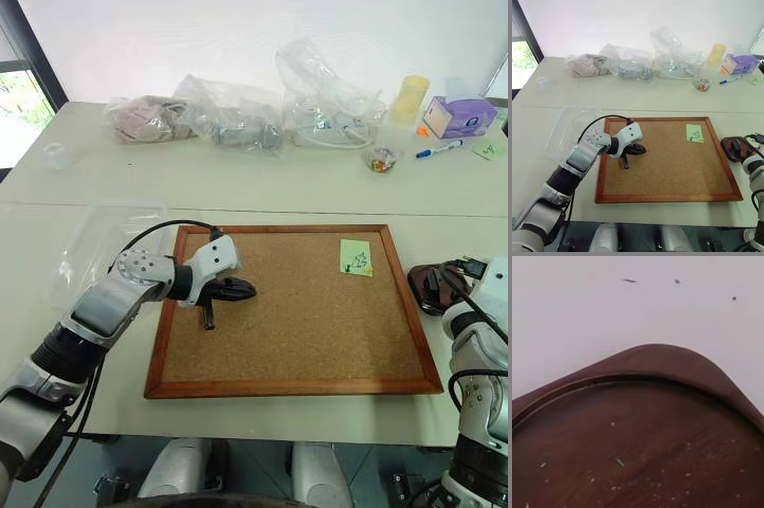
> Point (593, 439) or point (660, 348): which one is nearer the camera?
point (593, 439)
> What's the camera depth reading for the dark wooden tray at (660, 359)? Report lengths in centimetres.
16.0cm
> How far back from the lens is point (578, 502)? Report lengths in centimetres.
13.0cm
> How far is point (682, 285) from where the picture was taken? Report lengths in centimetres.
19.9cm
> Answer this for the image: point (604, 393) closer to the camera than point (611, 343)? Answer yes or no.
yes
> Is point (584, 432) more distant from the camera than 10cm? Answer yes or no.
yes
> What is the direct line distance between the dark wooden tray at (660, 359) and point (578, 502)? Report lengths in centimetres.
5.5cm
